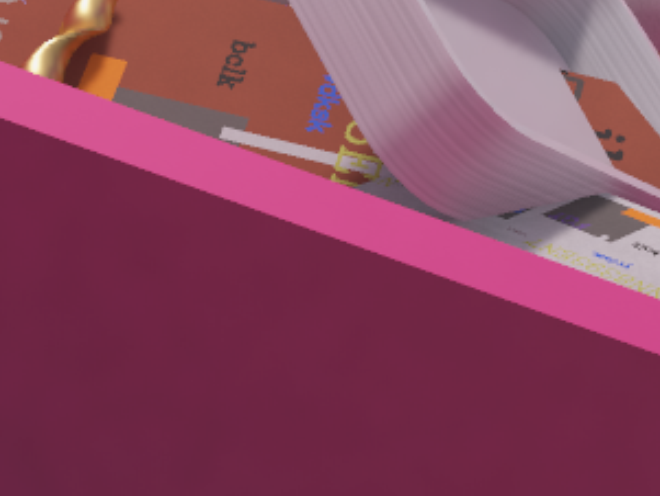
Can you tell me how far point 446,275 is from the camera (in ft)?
1.057

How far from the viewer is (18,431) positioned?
0.342 metres

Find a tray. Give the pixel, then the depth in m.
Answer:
(487,14), 0.528 m

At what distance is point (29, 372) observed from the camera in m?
0.337

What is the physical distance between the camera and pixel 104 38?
1.759ft

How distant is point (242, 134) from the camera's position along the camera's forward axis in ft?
1.715

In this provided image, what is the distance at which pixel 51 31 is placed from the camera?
53.6 cm
